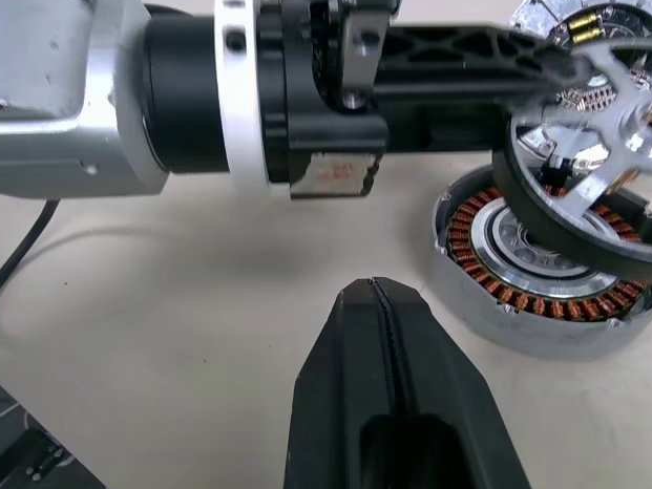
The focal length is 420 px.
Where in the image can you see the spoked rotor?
(602, 162)

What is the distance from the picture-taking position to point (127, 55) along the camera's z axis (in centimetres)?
10.4

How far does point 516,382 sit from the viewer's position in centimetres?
15.5

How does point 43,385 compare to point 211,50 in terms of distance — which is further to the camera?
point 43,385

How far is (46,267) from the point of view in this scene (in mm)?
215

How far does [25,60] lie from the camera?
95 mm

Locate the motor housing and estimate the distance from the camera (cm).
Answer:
(543, 283), 15.2 cm

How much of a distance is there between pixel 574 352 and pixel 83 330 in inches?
8.23

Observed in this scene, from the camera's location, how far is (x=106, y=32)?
0.332 ft

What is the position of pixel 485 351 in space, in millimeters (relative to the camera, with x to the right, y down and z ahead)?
(64, 43, 165)

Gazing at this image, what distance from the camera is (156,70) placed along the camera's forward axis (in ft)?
0.352

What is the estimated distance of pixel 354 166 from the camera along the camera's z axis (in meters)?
0.117

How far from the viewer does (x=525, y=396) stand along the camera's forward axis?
150mm

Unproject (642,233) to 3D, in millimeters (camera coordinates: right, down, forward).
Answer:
(125, -4, 163)

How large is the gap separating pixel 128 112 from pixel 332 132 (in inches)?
2.05

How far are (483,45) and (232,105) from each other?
0.074 metres

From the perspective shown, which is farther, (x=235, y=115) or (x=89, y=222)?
(x=89, y=222)

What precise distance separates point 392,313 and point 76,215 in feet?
0.752

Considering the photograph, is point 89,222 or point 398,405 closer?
point 398,405
